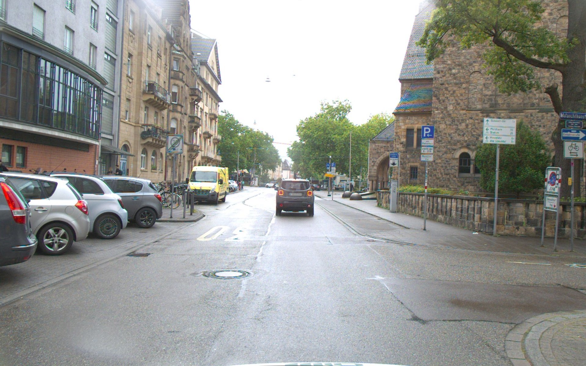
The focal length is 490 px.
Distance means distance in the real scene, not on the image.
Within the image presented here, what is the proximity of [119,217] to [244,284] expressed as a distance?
6337 mm

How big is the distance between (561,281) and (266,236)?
8313 mm

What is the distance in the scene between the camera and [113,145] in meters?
38.8

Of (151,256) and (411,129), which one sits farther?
(411,129)

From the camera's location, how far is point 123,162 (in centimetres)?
4152

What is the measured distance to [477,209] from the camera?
1663 centimetres

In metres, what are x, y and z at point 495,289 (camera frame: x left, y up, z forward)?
(-3.01, -1.59, 7.51)

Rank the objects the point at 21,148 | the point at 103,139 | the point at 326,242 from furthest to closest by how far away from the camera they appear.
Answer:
the point at 103,139 → the point at 21,148 → the point at 326,242

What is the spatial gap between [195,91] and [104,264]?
5903cm

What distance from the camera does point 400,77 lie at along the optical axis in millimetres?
44866

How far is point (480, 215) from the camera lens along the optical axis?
16340 millimetres

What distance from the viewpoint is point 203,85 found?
7549 centimetres

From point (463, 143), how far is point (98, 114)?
25091mm

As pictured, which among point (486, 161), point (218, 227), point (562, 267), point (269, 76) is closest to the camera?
point (562, 267)

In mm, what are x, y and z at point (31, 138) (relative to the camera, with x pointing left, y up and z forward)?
(14085, 2101, 26027)

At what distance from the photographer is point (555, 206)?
13.4m

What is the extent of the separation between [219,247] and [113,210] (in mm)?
2913

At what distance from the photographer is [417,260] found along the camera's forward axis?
10120mm

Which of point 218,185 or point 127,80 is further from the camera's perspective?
point 127,80

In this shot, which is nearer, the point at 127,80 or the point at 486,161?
the point at 486,161

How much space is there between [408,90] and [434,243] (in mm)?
31228

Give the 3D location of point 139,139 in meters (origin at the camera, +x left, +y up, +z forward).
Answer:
(13.97, 3.39, 43.50)

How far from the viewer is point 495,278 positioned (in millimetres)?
8381
